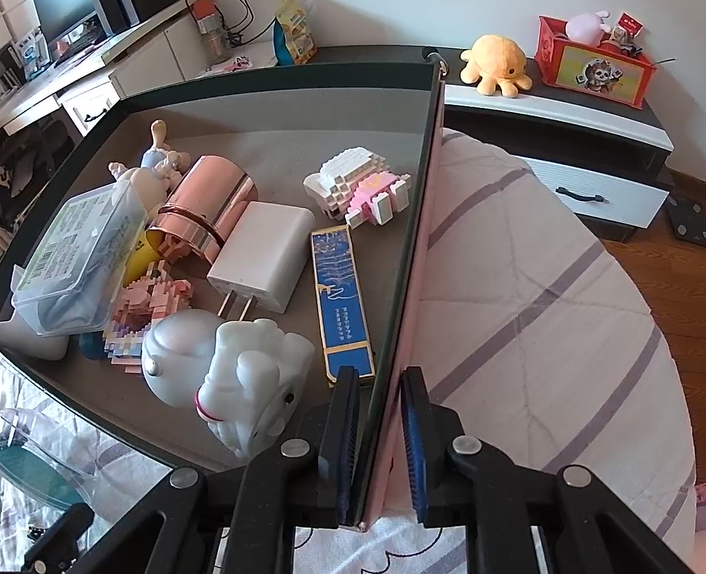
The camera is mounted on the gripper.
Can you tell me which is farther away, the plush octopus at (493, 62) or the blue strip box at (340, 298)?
In this photo, of the plush octopus at (493, 62) and the blue strip box at (340, 298), the more distant one is the plush octopus.
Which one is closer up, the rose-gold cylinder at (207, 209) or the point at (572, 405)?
From the camera's viewpoint, the closer of the rose-gold cylinder at (207, 209) and the point at (572, 405) is the point at (572, 405).
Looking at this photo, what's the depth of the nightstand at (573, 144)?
From the look of it, the nightstand at (573, 144) is 80 centimeters from the camera.
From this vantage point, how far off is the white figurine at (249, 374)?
The white figurine at (249, 374) is at a depth of 11 centimeters.
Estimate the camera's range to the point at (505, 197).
The z-distance from the camera to the point at (505, 197) is 19 centimeters.
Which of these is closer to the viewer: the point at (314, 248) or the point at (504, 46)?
Depth-wise, of the point at (314, 248) and the point at (504, 46), the nearer is the point at (314, 248).
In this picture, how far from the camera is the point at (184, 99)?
The scene depth at the point at (184, 99) is 24 centimeters.
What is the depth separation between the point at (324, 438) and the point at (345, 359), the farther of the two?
The range offset of the point at (345, 359) beyond the point at (324, 438) is 6 centimeters.
